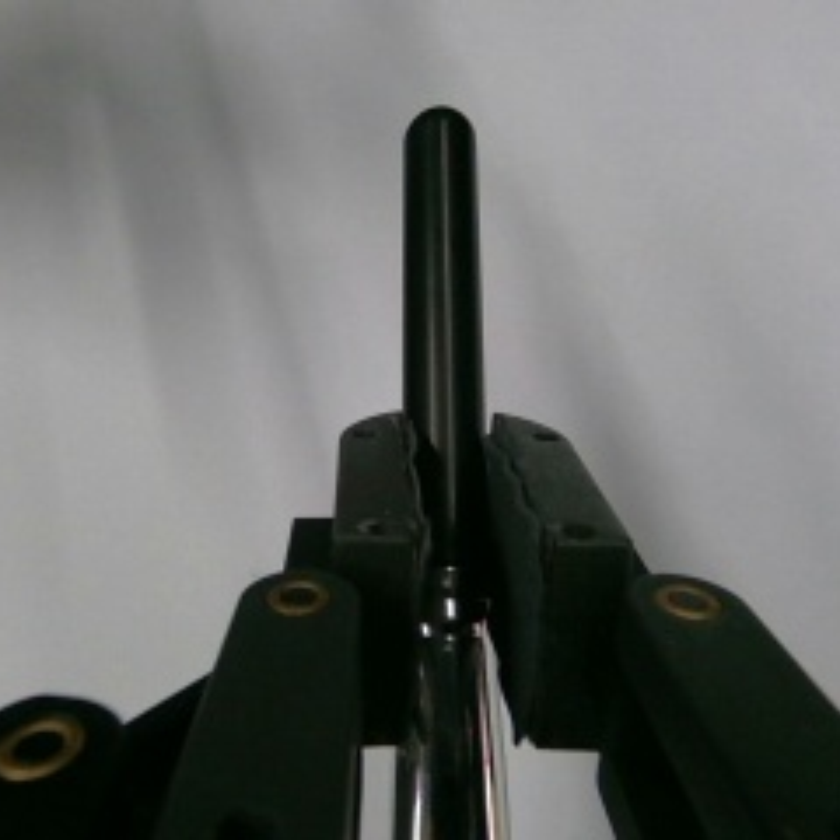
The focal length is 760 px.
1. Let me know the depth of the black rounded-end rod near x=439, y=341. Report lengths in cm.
9.2cm
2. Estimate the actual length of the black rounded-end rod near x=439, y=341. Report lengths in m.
0.059m
